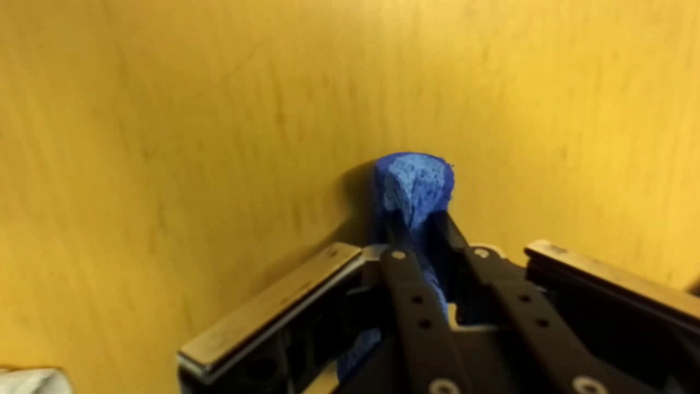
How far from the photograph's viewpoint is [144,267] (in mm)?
187

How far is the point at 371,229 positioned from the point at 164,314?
109 millimetres

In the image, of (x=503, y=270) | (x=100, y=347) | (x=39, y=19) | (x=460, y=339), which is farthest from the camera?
(x=100, y=347)

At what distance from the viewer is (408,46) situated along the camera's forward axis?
167mm

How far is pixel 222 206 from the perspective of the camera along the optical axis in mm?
182

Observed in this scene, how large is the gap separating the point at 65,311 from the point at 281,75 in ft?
0.49

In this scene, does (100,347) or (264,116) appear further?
(100,347)

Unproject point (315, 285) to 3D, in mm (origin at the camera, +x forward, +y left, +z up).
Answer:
(110, 10, -24)

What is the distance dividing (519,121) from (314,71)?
0.10 meters

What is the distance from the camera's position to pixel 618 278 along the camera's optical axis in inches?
4.44

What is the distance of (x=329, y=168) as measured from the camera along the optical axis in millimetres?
181

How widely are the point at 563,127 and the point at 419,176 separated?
77 mm

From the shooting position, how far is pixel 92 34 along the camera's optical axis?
15.5 cm

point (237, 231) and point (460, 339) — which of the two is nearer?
point (460, 339)

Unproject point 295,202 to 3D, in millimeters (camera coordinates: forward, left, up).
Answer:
(185, 26, -2)

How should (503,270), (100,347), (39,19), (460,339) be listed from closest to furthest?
(460,339) < (503,270) < (39,19) < (100,347)

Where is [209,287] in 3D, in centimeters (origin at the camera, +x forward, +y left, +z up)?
(19.4, 6.8, -4.3)

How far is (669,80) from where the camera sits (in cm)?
18.2

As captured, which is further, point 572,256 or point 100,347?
point 100,347

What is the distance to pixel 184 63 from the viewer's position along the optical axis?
161 mm

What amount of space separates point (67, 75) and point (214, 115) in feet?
0.19

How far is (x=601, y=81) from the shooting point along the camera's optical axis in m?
0.18

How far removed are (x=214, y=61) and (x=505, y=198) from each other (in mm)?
144
